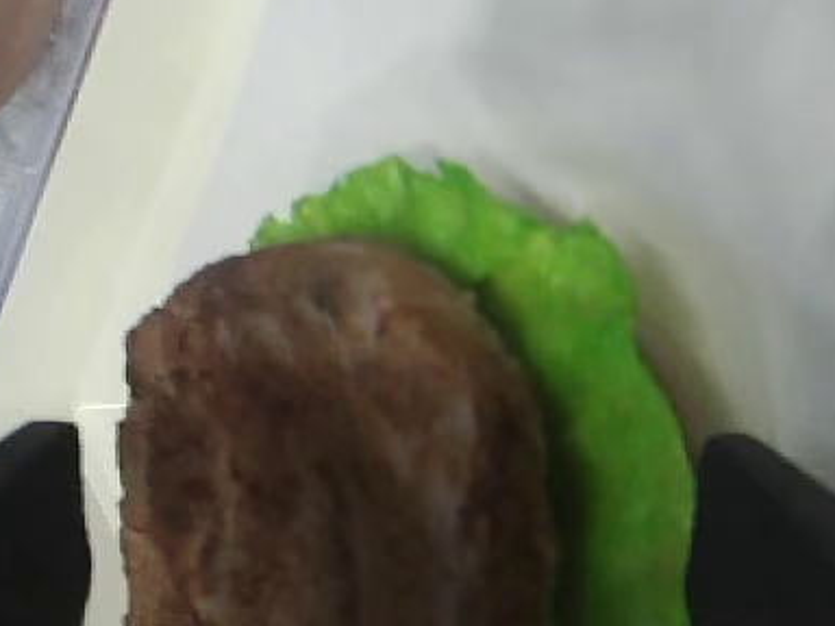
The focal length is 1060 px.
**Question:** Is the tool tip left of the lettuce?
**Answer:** yep

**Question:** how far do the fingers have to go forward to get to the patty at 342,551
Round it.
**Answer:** The forward offset of the patty at 342,551 from the gripper's fingertips along the gripper's axis is 2 cm.

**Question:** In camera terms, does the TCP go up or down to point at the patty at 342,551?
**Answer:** In the wrist camera image, pointing straight at the patty at 342,551 requires the gripper to move down.

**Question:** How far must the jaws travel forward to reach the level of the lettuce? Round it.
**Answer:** Ignoring sideways offset, the lettuce is ahead of the fingertips along the gripper's axis by 3 cm.

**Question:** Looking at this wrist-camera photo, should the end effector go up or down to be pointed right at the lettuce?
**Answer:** Aiming the end effector at the lettuce requires, in the camera image, a move up.

